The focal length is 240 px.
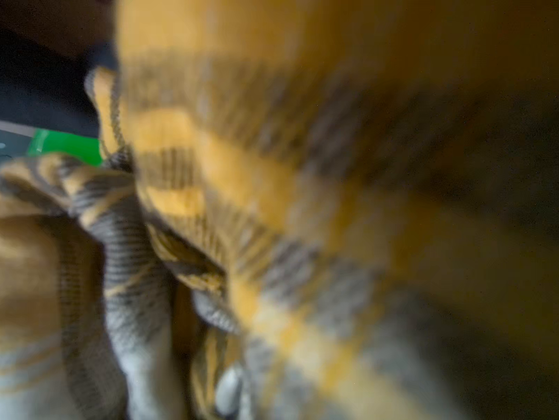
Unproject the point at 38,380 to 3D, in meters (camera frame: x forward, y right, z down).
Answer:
(0.059, -0.062, 0.041)

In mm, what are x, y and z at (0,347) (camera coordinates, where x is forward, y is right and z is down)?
(54, -65, 30)

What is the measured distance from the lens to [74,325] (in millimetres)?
65

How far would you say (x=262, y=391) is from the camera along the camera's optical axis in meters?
0.050

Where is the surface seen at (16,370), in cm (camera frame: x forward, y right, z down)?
(5.6, -6.4, 3.6)

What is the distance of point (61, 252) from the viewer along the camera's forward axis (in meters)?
0.062

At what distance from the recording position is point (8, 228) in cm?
5.4

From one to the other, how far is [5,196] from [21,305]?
0.083 ft

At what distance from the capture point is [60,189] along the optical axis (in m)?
0.059

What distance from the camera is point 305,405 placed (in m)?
0.046

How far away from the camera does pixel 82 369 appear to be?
0.066 metres

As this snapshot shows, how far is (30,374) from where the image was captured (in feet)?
0.189

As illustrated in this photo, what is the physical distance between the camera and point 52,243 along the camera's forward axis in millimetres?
61

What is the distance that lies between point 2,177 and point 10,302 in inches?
1.10

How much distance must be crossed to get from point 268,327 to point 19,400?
0.215 feet
